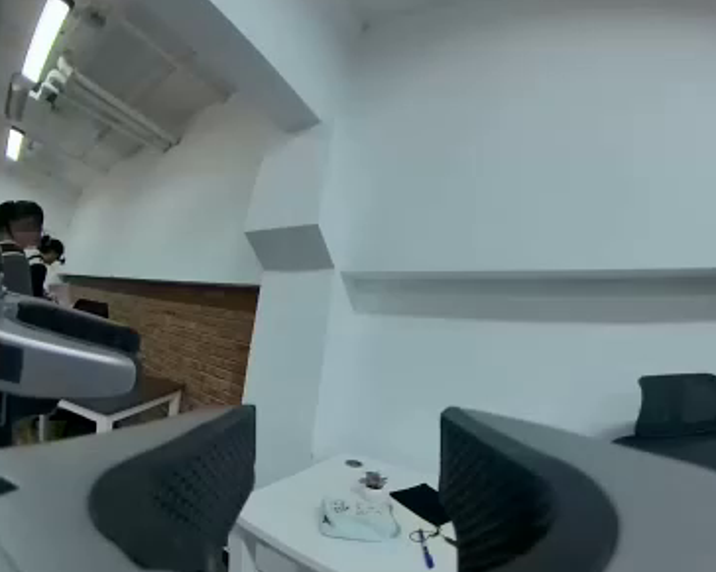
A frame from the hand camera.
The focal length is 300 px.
What's the camera depth reading for point (355, 319)? Give it in metres.
Approx. 1.30 metres
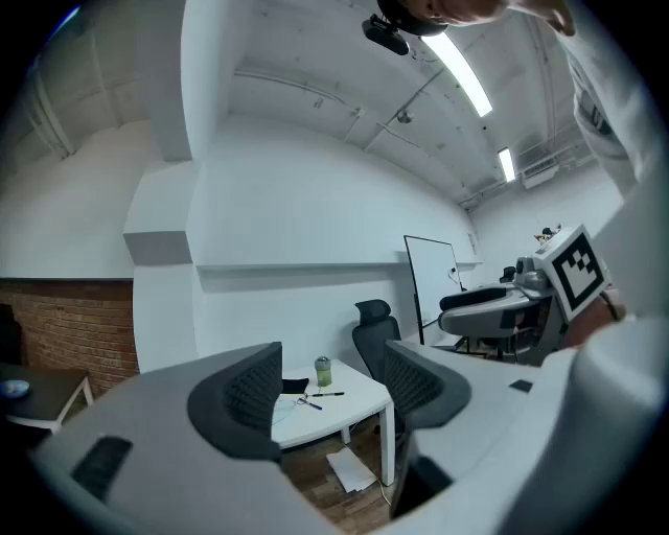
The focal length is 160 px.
What's the camera depth reading for point (390, 180)? Give it in metres.
Approx. 1.93 metres
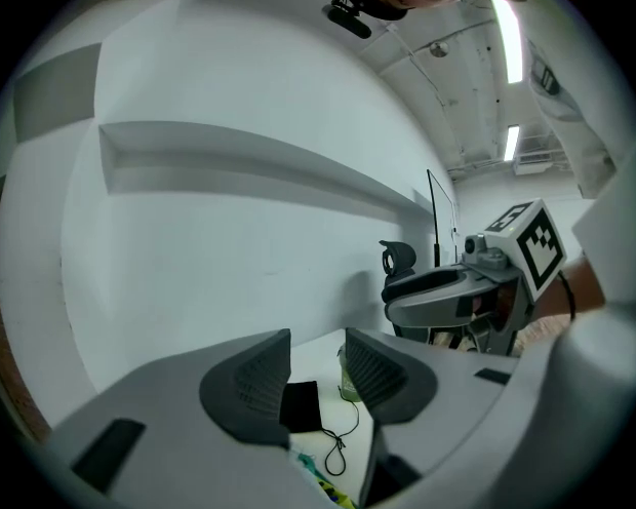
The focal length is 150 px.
What's the camera depth reading for point (206, 330)? Give it in metres.
Approx. 0.41 metres
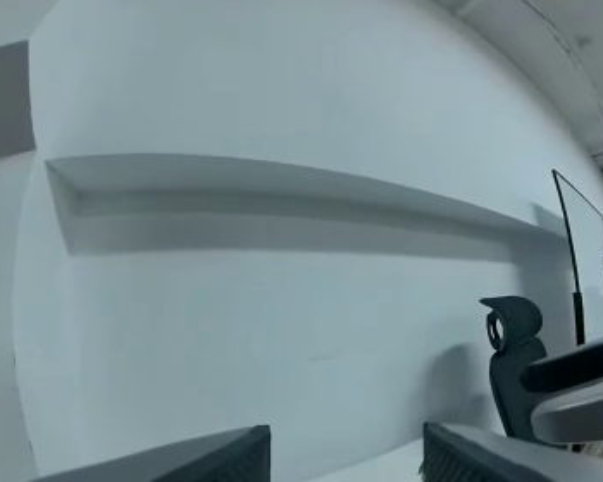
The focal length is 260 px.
What's the camera depth reading for point (147, 376)? Give it in metres.
Approx. 0.49 metres
